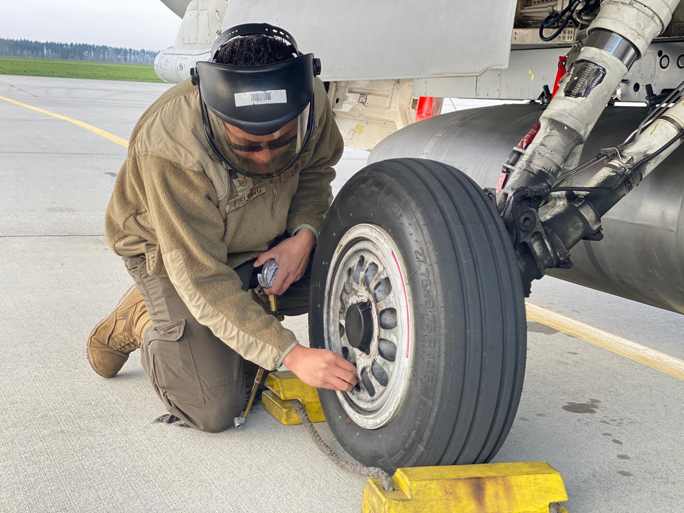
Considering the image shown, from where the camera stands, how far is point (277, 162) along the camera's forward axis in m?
1.95

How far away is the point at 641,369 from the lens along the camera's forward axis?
2.81 metres

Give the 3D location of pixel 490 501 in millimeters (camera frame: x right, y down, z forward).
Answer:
(344, 566, 1581)

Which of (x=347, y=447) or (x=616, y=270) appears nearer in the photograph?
(x=347, y=447)

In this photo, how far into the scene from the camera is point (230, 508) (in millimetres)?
1704

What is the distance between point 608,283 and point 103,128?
1017 centimetres

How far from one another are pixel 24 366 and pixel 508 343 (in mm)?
1798

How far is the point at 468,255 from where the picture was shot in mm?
1563

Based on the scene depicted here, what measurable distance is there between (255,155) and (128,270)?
694 mm

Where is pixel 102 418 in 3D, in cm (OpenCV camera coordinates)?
(-76, 51, 216)

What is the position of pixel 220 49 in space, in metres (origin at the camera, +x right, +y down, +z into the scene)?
(-0.33, -0.56, 1.84)

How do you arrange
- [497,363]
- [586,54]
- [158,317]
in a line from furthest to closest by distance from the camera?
[158,317] > [586,54] > [497,363]

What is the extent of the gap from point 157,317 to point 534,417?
1302mm

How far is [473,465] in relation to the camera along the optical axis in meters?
1.65

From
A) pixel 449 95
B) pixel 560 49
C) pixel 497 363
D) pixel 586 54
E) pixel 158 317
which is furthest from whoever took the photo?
pixel 449 95

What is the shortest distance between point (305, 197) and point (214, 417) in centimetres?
83

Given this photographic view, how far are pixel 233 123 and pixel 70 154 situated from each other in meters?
6.92

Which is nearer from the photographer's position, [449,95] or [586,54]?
[586,54]

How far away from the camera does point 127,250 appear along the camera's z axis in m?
2.24

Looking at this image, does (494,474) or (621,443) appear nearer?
(494,474)

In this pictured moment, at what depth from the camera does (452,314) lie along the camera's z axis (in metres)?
1.53

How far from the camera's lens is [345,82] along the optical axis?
5.00 meters

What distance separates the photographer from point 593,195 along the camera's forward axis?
180 centimetres
